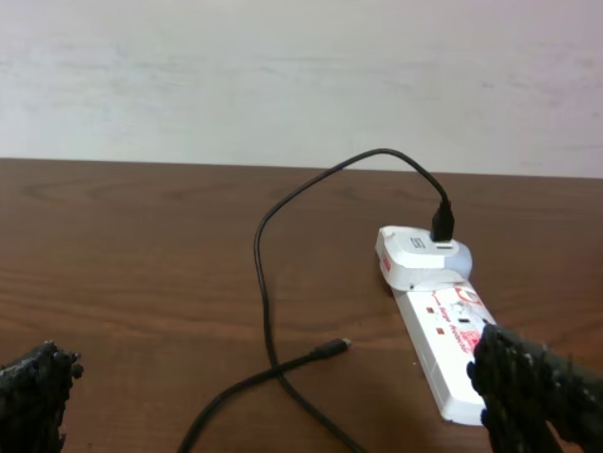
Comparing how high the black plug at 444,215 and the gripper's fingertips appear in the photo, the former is higher.
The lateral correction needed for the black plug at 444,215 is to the right.
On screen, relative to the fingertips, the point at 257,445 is lower.
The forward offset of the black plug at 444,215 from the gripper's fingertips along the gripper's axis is 9in.
